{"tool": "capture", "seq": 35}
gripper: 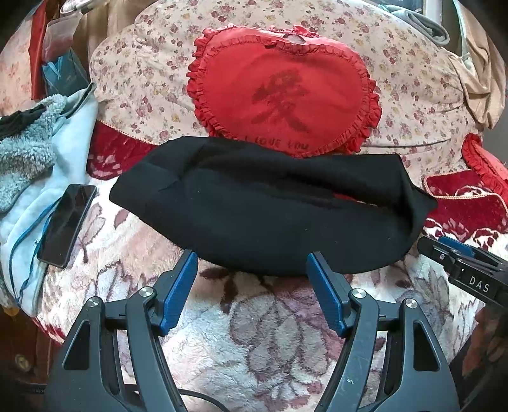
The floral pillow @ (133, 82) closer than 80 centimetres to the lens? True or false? true
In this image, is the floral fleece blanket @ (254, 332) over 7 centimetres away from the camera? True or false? true
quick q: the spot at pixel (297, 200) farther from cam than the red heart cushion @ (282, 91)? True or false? false
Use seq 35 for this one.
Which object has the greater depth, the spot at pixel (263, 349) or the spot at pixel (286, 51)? the spot at pixel (286, 51)
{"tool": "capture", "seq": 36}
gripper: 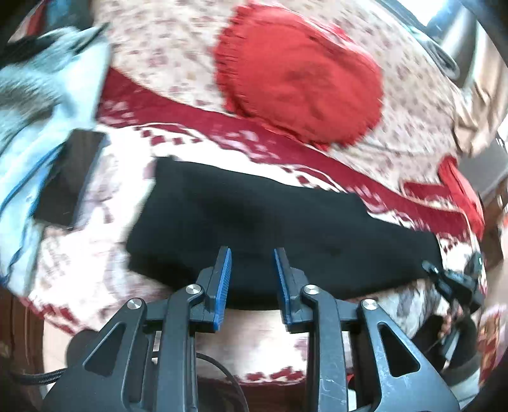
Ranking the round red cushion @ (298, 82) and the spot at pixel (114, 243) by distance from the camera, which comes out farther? the round red cushion @ (298, 82)
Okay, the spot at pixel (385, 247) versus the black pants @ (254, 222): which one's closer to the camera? the black pants @ (254, 222)
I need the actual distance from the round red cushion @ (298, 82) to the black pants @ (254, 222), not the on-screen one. around 32.2 centimetres
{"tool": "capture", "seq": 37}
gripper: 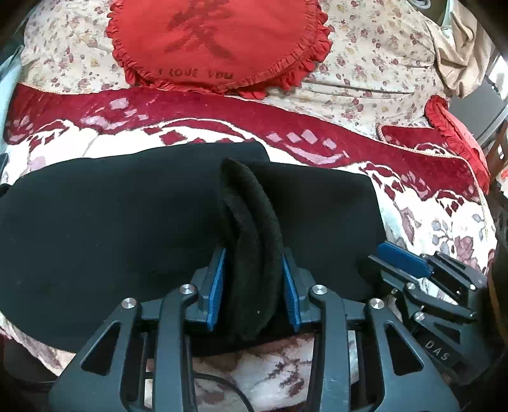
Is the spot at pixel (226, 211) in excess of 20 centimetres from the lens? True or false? false
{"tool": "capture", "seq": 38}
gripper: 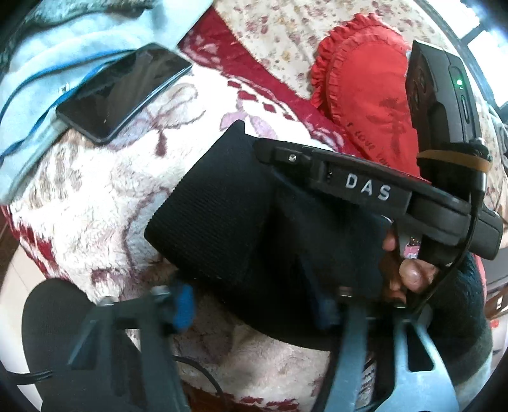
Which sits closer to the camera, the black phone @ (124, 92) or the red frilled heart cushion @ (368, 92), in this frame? the black phone
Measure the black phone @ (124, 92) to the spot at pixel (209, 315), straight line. around 20.4 centimetres
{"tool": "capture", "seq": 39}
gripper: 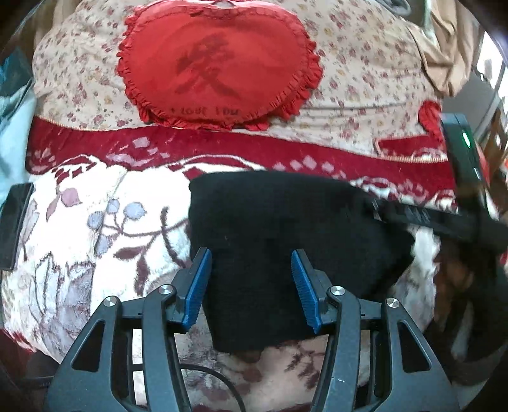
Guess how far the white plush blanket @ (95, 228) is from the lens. around 15.8 centimetres
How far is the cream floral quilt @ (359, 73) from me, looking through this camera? around 42.0 centimetres
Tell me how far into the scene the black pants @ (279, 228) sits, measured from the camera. around 16.1 centimetres
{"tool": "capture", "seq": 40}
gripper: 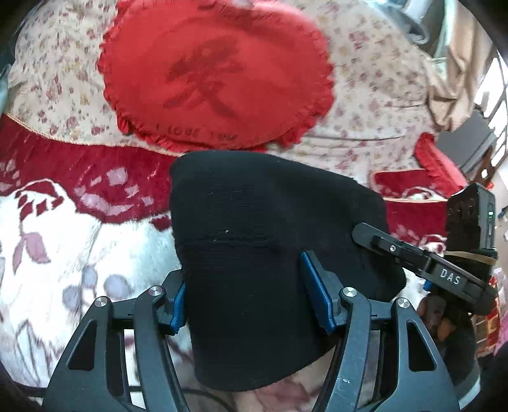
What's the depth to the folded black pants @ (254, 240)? around 9.9 centimetres
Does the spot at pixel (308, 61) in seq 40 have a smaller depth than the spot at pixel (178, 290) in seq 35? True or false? false
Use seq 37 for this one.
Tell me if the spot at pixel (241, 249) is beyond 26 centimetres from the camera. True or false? false
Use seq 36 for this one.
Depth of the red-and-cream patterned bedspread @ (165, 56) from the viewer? around 35.7 centimetres
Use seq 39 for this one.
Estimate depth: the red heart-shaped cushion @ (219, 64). around 27.4 centimetres
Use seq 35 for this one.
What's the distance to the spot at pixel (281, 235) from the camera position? around 21.5 centimetres
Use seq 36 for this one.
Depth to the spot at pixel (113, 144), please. around 22.6 centimetres
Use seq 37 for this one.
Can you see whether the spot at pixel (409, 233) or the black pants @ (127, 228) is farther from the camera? the spot at pixel (409, 233)
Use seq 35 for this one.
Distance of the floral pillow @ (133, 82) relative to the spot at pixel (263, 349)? around 69.4 centimetres
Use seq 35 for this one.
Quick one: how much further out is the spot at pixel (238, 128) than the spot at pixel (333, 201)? around 11.5 centimetres
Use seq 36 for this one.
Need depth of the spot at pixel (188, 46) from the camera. around 35.2 centimetres
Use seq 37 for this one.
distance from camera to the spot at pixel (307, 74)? around 33.6 centimetres
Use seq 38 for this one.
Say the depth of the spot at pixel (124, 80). around 13.5 centimetres
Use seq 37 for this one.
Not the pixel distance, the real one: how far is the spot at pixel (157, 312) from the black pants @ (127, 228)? around 7.0 centimetres
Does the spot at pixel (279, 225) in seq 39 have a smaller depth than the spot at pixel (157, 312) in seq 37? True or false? false
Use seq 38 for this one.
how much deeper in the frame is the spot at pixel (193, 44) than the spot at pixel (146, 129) around 8.6 centimetres
